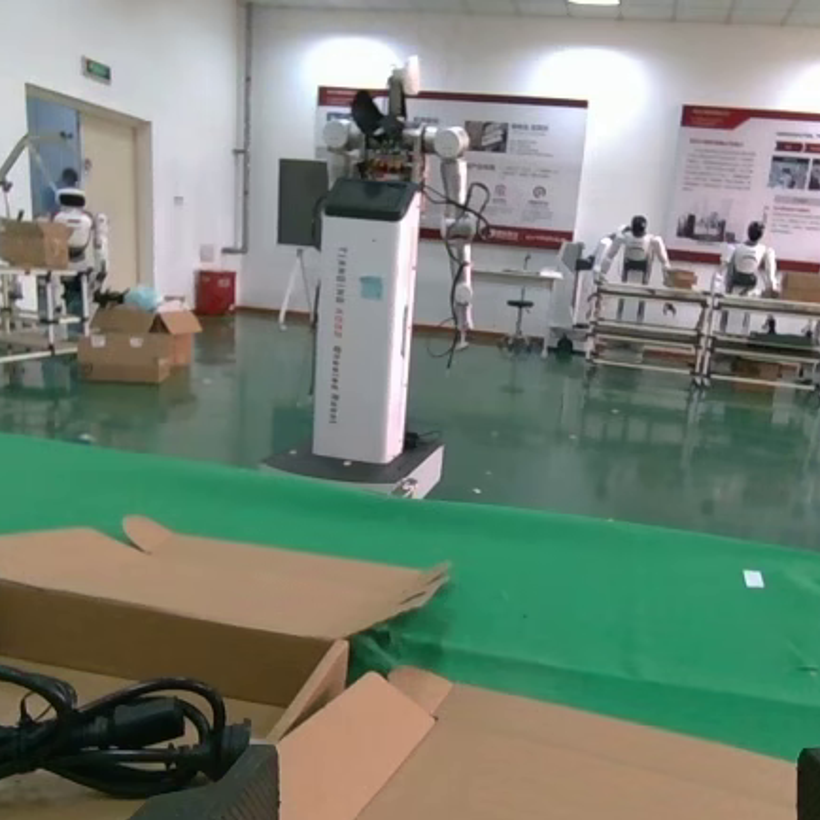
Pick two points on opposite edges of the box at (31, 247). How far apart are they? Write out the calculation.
Physical size ~ 29.9 cm
Edges: (31, 269), (33, 222)
Size in pixels = sqrt((33 - 31)**2 + (269 - 222)**2) = 47 px
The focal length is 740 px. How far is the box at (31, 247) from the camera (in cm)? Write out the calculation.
Depth = focal length * physical size / size in pixels = 740 * 29.9 / 47 = 470.8 cm
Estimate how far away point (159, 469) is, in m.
0.867
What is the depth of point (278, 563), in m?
0.646
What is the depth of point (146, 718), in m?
0.385
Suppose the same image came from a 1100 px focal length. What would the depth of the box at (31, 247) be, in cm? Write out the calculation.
Depth = focal length * physical size / size in pixels = 1100 * 29.9 / 47 = 699.8 cm
